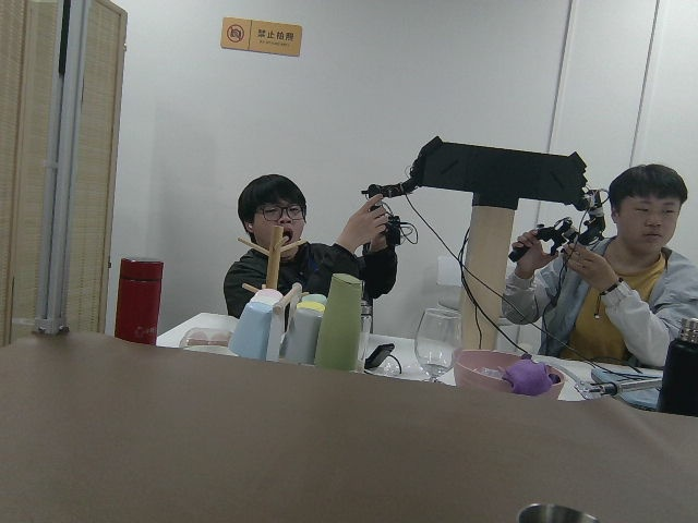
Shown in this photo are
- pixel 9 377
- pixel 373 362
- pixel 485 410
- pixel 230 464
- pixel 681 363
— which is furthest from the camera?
pixel 373 362

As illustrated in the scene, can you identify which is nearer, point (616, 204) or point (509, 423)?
point (509, 423)

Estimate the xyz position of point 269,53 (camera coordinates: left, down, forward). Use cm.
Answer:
(39.9, -105.6, 254.2)

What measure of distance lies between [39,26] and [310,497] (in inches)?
62.19

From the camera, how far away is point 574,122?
255.3 cm

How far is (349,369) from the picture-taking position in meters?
0.816

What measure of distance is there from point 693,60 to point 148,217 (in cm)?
285.7

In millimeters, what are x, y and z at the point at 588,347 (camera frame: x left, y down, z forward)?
(-777, 269, 1650)

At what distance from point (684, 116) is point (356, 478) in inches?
111.31

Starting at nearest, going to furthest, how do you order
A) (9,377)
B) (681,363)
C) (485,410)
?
(9,377)
(485,410)
(681,363)

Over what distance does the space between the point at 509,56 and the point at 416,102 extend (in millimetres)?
517

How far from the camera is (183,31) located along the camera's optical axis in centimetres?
253.5

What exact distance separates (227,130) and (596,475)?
2.416m

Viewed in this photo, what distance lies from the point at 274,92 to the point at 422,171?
4.925 ft

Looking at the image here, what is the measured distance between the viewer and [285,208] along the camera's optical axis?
1.494 m

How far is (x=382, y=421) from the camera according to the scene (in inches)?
23.40

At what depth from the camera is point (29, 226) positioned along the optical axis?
1503 millimetres

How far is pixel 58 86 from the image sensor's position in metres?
0.713

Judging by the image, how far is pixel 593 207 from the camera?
1.348 meters

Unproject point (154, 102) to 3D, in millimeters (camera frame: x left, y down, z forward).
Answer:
(991, -820, 2572)

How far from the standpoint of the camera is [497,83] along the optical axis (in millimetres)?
2549

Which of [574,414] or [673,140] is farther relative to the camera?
[673,140]

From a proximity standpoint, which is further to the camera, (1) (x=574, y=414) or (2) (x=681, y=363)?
(2) (x=681, y=363)
